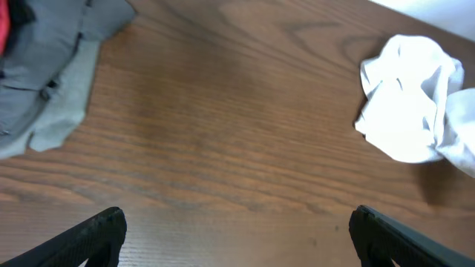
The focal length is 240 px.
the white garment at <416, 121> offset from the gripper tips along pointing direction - 0.272 m.
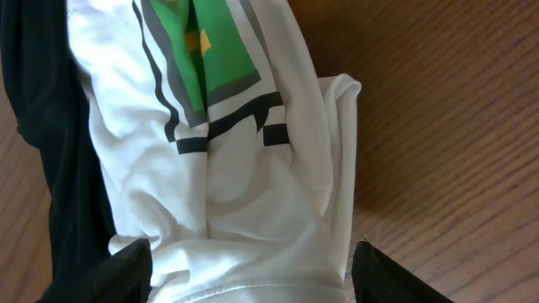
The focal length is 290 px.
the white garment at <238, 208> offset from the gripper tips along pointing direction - 0.029 m.
